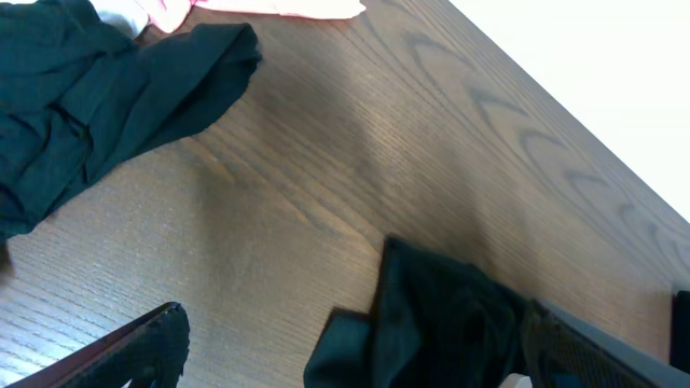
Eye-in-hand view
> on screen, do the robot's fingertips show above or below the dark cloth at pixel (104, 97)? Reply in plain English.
In the picture, the robot's fingertips are below the dark cloth at pixel (104, 97).
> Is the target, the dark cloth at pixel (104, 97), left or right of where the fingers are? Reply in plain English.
That's left.
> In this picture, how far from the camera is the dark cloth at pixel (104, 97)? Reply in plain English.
About 21 cm from the camera.
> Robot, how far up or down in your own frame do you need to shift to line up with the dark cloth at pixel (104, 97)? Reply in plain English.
It's 3 cm up.
